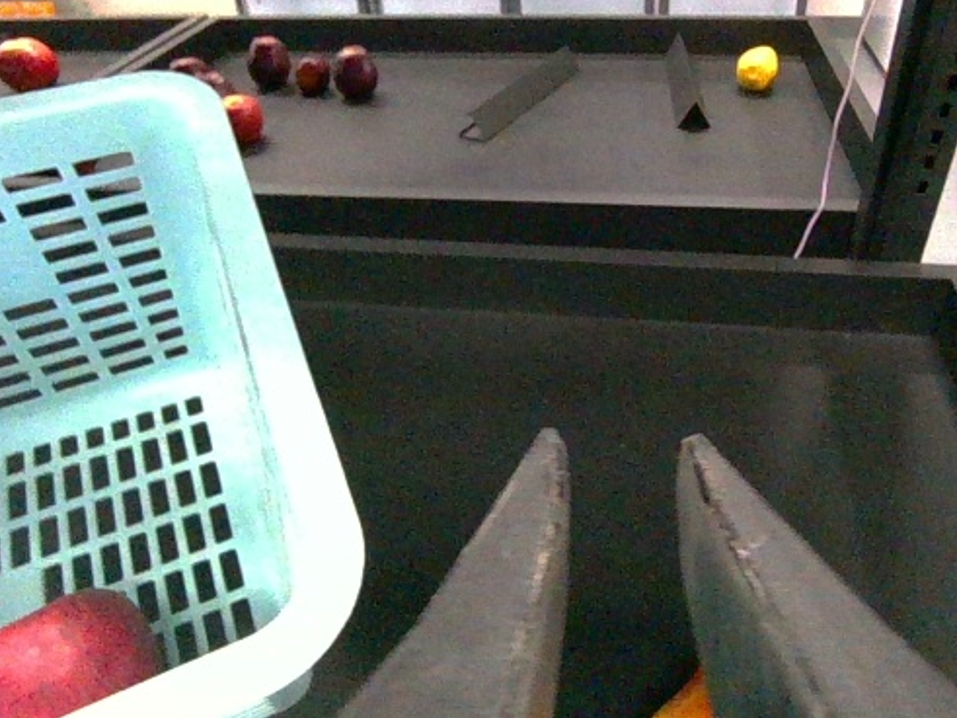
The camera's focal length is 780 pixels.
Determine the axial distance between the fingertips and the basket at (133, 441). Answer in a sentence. The along-axis distance from the fingertips to the basket works out to 25.3 cm.
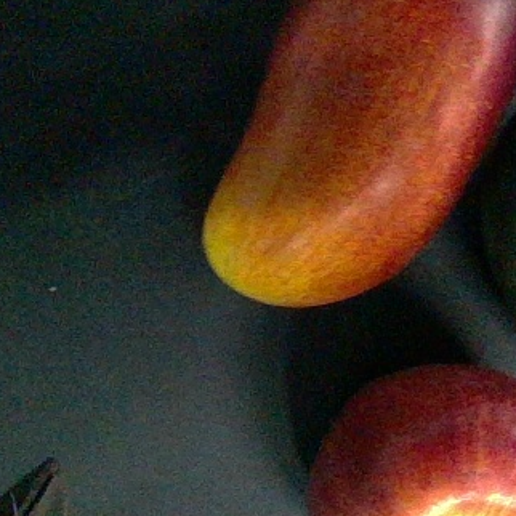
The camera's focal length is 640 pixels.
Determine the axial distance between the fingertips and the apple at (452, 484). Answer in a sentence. The along-axis distance from the fingertips to the apple at (452, 484) works out to 3.0 cm.
